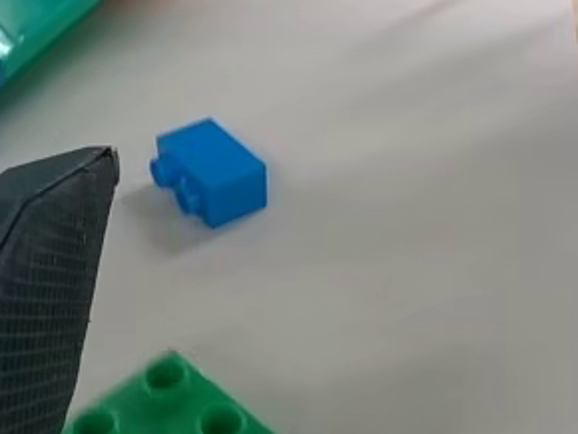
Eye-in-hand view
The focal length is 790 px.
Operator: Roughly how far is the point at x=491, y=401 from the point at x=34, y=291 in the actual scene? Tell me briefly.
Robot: Approximately 0.130 metres.
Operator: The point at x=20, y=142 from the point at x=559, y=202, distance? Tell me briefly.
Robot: Best guess: 0.175 metres.
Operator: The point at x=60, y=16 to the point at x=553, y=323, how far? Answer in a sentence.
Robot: That's roughly 0.189 metres.
